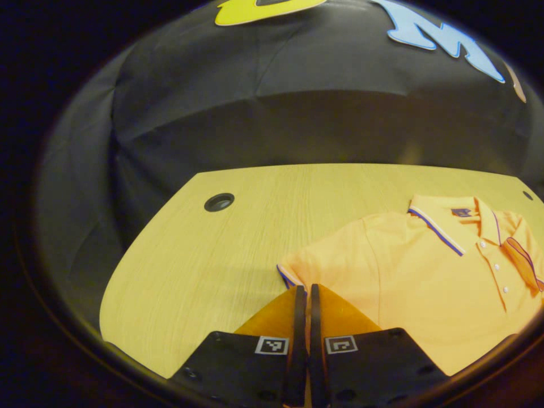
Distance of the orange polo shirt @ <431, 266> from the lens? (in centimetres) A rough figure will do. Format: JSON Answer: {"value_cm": 12}
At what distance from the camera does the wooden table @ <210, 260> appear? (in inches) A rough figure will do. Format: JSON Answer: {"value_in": 8}
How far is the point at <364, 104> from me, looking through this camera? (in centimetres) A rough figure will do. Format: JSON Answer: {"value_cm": 26}
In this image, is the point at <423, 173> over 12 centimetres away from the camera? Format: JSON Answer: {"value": true}
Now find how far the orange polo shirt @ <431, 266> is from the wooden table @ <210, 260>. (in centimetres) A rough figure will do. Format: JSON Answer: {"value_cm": 25}
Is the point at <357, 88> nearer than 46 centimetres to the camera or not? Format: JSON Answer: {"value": true}
